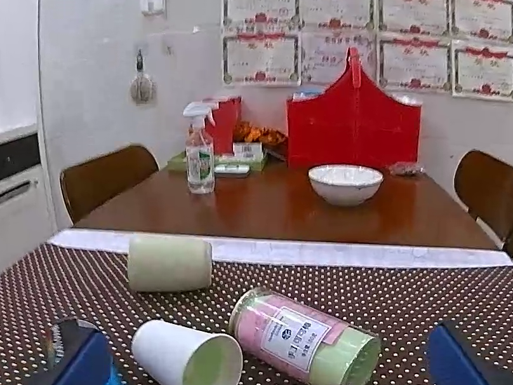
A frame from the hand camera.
Would taping a card over the left half of the image leave the pale green cup at x=169, y=263 mostly uncovered? no
If the two objects were actually the same size, which would look smaller in the image, the white paper cup at x=188, y=363 or the pale green cup at x=169, y=263? the pale green cup
Scanning sideways across the image, starting from which edge, right or left, would the pale green cup at x=169, y=263 turn up later? right
